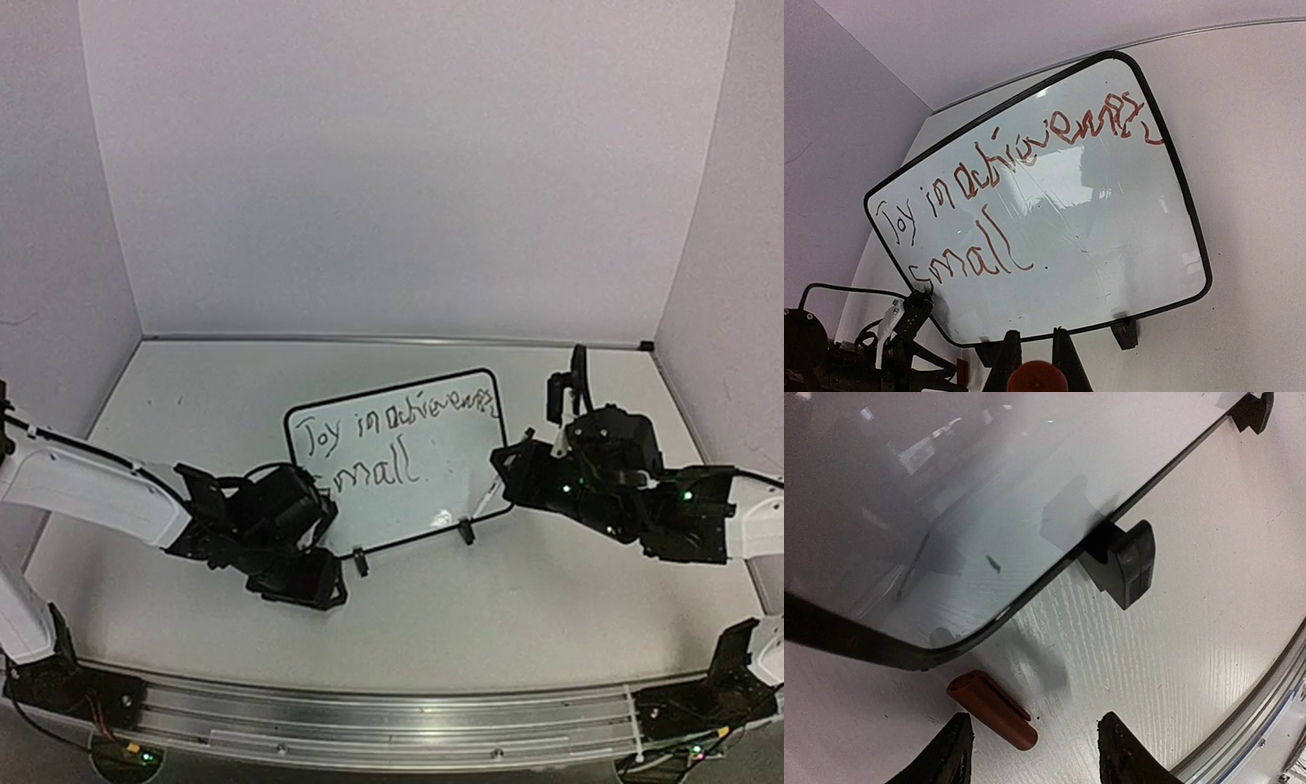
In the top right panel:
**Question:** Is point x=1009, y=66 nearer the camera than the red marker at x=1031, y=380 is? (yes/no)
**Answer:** no

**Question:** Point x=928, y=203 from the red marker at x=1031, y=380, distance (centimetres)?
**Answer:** ~20.7 cm

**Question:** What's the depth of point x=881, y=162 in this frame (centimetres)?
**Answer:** ~70.9 cm

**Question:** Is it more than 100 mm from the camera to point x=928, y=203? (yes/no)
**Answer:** yes

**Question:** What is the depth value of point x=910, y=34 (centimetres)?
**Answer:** ~59.5 cm

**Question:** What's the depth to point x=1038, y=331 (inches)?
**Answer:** ~10.3 in

